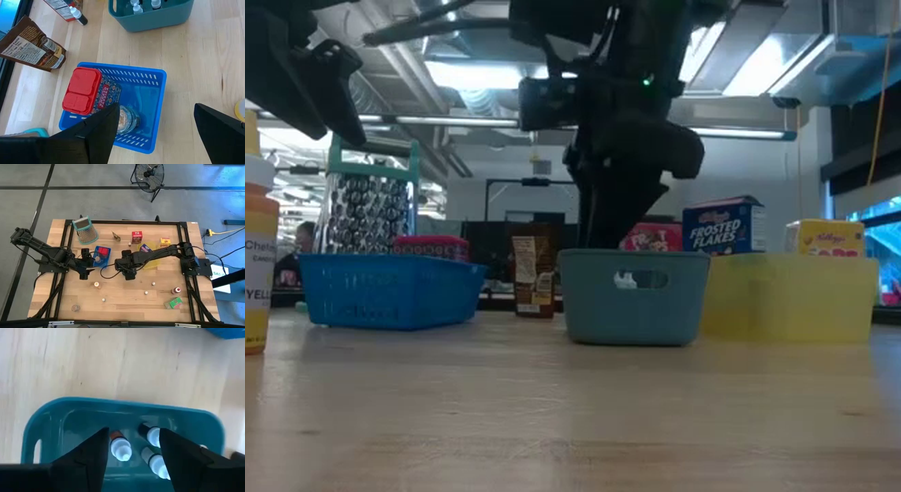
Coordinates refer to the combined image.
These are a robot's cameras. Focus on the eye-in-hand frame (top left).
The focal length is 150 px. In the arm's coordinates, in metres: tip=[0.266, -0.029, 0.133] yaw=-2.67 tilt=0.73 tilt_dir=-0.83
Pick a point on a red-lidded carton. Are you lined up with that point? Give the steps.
Red-lidded carton: at (85, 95)
Where the gripper would land if lowered straight down: (169, 124)
Offset right in the picture ≈ -0.107 m
Offset up in the picture ≈ 0.033 m
Picture right, in the arm's axes = (cos(yaw), sin(yaw)) = (cos(-2.67), sin(-2.67)) = (-0.891, -0.454)
Picture up, in the arm's axes = (-sin(yaw), cos(yaw)) = (0.454, -0.891)
Move = offset right × picture right + offset up × picture up = -0.107 × (-0.891, -0.454) + 0.033 × (0.454, -0.891) = (0.110, 0.019) m
Goal = tip + move = (0.266, -0.029) + (0.110, 0.019) = (0.376, -0.010) m
Distance to move = √(0.110² + 0.019²) = 0.112 m
Lined up (within 0.02 m)? 0.112 ≥ 0.02, so no
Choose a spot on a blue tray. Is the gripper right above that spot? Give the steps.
Blue tray: at (154, 78)
Where the gripper would land if lowered straight down: (169, 124)
Offset right in the picture ≈ -0.016 m
Offset up in the picture ≈ 0.066 m
Picture right, in the arm's axes = (cos(yaw), sin(yaw)) = (cos(-2.67), sin(-2.67)) = (-0.891, -0.454)
Picture up, in the arm's axes = (-sin(yaw), cos(yaw)) = (0.454, -0.891)
Move = offset right × picture right + offset up × picture up = -0.016 × (-0.891, -0.454) + 0.066 × (0.454, -0.891) = (0.044, -0.052) m
Goal = tip + move = (0.266, -0.029) + (0.044, -0.052) = (0.310, -0.081) m
Distance to move = √(0.044² + (-0.052)²) = 0.068 m
Lined up (within 0.02 m)? 0.068 ≥ 0.02, so no
